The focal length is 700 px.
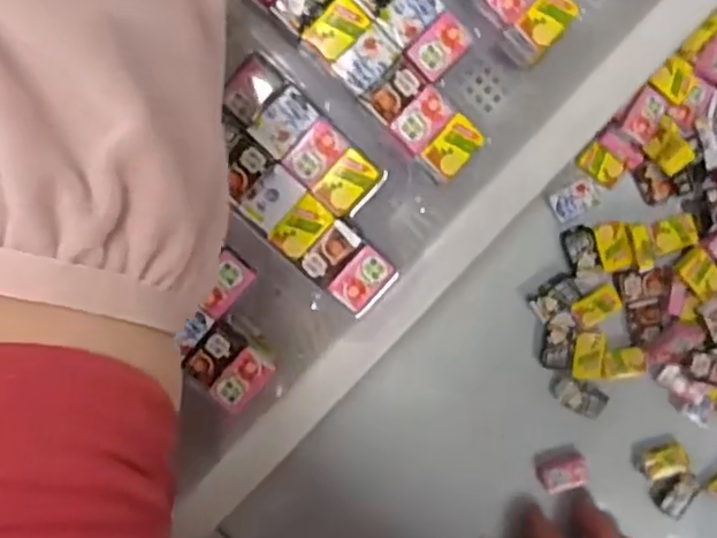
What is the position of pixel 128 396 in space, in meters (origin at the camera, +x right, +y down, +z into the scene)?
(-0.053, 0.030, 0.167)

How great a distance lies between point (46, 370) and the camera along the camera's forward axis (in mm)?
155

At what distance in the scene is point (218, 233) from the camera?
202 mm

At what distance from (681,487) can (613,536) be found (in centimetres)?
5.3

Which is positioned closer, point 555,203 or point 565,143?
point 565,143

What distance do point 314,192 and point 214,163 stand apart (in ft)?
0.34

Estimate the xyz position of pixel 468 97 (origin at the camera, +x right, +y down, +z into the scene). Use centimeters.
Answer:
(5.5, -8.4, 34.3)

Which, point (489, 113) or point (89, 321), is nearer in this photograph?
point (89, 321)

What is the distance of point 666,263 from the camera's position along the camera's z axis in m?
0.38

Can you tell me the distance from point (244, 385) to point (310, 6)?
0.525 feet

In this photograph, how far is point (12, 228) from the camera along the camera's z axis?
157 millimetres

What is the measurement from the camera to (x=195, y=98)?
18.8 cm

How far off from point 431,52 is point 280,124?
70mm

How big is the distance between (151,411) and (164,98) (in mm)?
76

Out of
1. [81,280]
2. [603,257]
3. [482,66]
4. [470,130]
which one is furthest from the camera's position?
[603,257]

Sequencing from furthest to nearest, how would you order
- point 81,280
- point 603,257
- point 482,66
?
point 603,257 → point 482,66 → point 81,280

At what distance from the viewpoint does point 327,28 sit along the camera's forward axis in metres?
0.29

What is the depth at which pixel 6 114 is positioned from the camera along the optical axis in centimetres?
16.0

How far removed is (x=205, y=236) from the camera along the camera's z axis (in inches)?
7.51

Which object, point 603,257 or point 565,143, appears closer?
point 565,143

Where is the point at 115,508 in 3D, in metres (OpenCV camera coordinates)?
(-0.053, 0.052, 0.158)

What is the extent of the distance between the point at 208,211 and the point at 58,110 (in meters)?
0.04

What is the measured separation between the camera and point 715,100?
0.37 m
